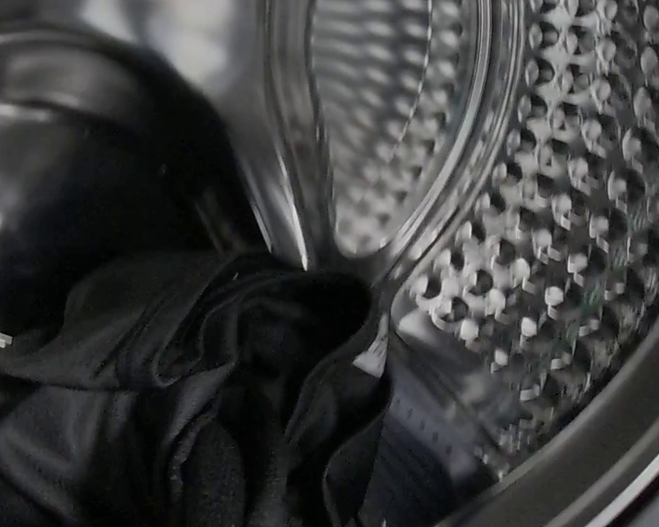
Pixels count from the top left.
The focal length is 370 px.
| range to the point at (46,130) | 5.9 inches. |
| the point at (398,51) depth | 9.4 inches. |
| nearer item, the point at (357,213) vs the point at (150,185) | The point at (150,185). |
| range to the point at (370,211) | 11.2 inches. |
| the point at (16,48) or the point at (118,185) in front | The point at (16,48). |
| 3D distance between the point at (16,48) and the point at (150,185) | 3.9 inches. |
